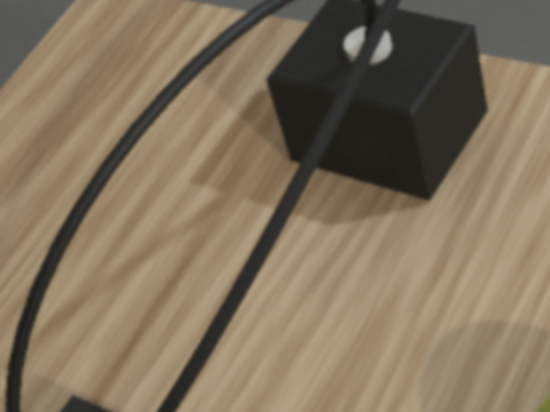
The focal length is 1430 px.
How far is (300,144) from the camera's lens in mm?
715

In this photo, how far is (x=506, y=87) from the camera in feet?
2.413

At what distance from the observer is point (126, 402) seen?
2.143 ft

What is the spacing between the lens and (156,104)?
52.4 centimetres

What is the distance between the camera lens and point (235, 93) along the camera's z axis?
30.62 inches
